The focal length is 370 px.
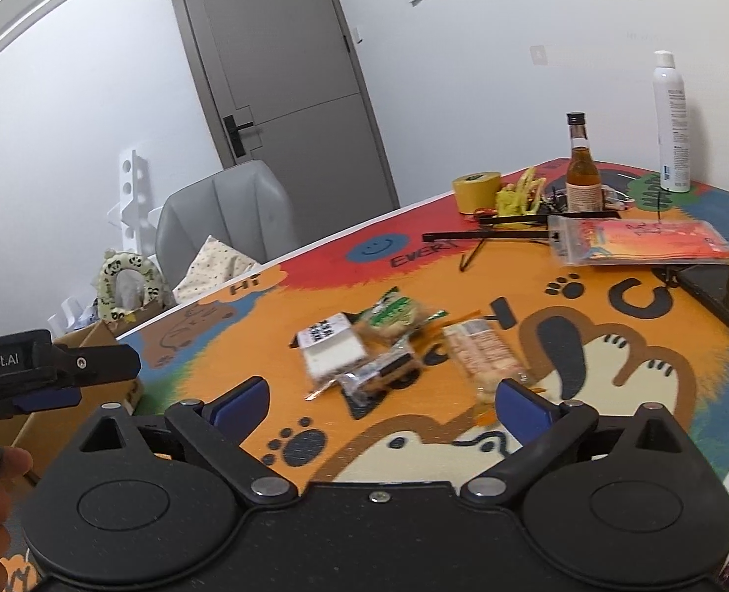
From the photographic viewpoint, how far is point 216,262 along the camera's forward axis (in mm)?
1073

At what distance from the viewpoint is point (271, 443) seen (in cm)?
27.0

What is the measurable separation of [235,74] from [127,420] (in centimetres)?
205.3

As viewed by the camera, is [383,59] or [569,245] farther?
[383,59]

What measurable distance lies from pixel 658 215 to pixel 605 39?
439mm

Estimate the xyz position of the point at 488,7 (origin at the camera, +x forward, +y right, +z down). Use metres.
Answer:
(0.742, 0.332, -0.795)

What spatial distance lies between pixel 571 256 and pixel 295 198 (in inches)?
72.16

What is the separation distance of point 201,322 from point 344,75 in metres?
1.804

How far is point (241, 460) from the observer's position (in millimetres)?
65

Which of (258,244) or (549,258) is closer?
(549,258)

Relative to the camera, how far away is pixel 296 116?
1.815 metres

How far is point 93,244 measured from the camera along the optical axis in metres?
1.680

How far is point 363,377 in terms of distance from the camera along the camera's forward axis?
27.7cm

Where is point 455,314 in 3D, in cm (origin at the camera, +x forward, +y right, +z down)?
(34.7, 8.7, 1.7)

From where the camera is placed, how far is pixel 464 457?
21.2 centimetres

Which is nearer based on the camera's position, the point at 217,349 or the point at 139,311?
the point at 217,349

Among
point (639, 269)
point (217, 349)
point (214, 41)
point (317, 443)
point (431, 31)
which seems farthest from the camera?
point (214, 41)

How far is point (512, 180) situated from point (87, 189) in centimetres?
206.9

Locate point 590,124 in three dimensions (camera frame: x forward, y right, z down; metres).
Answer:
(0.665, 0.514, -0.394)

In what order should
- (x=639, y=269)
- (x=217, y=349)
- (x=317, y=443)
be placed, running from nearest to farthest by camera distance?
(x=317, y=443)
(x=639, y=269)
(x=217, y=349)

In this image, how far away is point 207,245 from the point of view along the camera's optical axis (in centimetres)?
108.0

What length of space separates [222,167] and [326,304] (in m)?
1.699

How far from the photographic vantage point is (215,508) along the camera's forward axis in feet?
0.162
